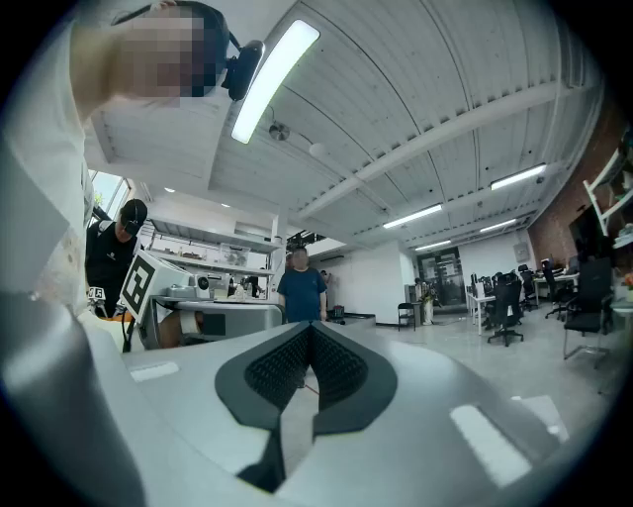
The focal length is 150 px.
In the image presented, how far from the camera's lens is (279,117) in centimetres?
135.7

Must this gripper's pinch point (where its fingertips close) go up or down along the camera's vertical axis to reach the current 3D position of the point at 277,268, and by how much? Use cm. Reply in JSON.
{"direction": "down", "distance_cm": 29.4}

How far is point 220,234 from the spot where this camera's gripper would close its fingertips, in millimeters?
2184

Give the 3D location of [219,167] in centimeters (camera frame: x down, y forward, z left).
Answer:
(-130.8, 199.7, 152.6)

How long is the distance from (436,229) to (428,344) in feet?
11.607

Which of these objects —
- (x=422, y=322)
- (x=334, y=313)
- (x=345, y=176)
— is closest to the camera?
(x=345, y=176)

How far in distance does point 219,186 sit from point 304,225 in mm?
1997

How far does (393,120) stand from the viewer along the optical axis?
130.4cm

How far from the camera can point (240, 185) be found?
2.464 meters

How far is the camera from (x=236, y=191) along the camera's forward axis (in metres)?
2.581

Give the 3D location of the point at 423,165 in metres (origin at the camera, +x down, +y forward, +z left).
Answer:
(-1.321, 1.880, -1.735)

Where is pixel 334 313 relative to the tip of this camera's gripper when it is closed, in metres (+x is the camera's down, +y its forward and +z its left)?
(2.264, 5.034, -0.750)

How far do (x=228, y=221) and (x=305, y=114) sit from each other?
728.2 cm

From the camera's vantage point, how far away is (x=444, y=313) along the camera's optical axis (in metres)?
4.561

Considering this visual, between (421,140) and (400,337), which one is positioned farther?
(400,337)

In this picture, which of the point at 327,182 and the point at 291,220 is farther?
the point at 291,220

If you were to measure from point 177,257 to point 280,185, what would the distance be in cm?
196.1

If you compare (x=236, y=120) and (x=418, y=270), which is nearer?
(x=236, y=120)

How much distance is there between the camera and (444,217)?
3.316 m

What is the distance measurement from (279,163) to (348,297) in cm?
523.4

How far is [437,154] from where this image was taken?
162.6 centimetres

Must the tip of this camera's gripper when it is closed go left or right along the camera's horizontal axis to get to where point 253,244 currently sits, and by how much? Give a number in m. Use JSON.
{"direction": "left", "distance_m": 0.922}

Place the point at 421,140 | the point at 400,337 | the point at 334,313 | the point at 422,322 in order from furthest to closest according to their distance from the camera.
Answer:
the point at 334,313 → the point at 422,322 → the point at 400,337 → the point at 421,140

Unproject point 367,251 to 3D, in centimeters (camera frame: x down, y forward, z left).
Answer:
(6.5, 554.4, -203.6)

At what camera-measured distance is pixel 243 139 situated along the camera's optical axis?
4.047 feet

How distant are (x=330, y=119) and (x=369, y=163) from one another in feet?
2.978

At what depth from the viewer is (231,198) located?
2511mm
